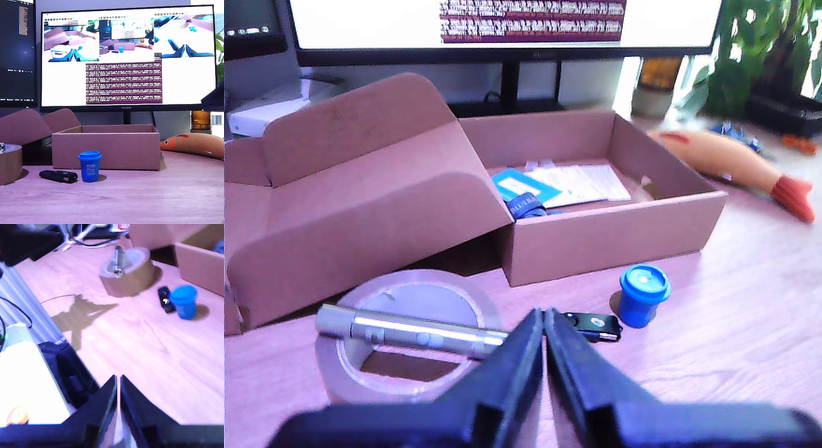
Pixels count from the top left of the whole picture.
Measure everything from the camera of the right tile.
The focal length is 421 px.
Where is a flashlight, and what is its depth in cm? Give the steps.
Position in the image: (412, 332)
Edge pixels: (409, 347), (414, 317)
Apparent span = √((414 - 409)² + (347 - 317)²) = 30 px
Physical span ≈ 1.6 cm
Depth = focal length · physical span / apparent span = 421 · 1.6 / 30 = 22.5 cm
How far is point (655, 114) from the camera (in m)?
0.707
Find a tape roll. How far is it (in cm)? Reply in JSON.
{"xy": [416, 288], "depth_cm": 28.4}
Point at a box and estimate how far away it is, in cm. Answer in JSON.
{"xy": [616, 229], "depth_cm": 35.7}
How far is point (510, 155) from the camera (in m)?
0.514
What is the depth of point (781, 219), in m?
0.486
